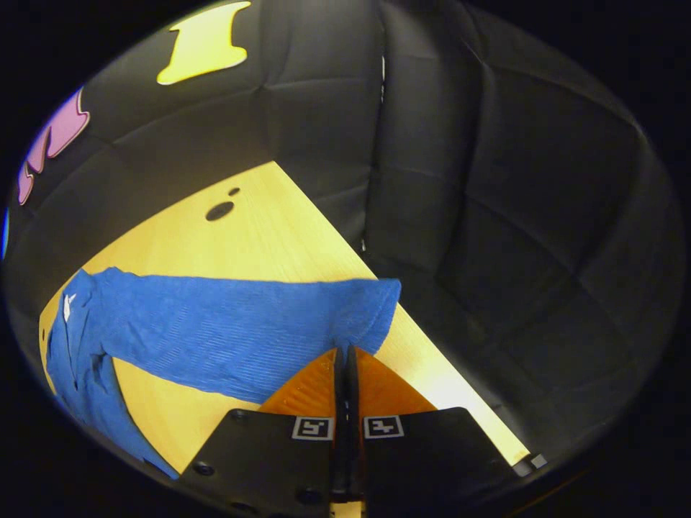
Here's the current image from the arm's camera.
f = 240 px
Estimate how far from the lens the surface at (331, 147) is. 22.5 inches
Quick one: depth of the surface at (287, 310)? 8.5 inches
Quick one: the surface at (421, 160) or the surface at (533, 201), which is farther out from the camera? the surface at (421, 160)
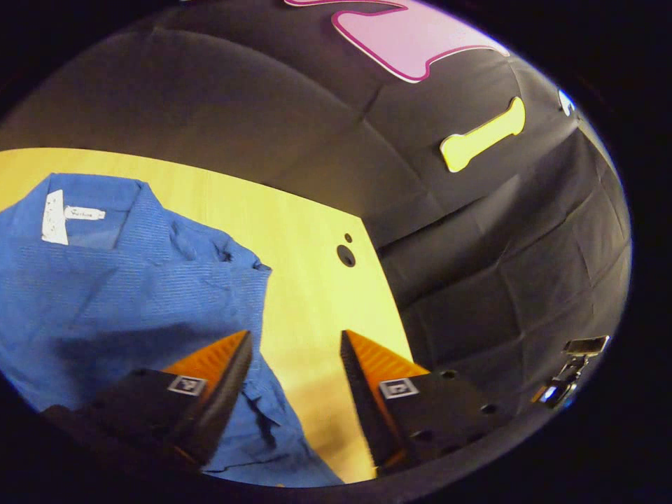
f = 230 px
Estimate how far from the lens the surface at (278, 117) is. 8.6 inches
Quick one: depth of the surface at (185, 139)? 7.8 inches
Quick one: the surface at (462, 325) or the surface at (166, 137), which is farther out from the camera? the surface at (462, 325)
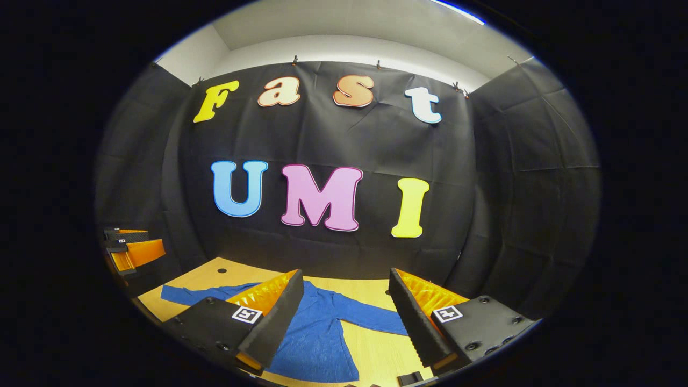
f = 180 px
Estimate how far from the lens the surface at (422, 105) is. 35.3 inches
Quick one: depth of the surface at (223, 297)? 18.1 inches
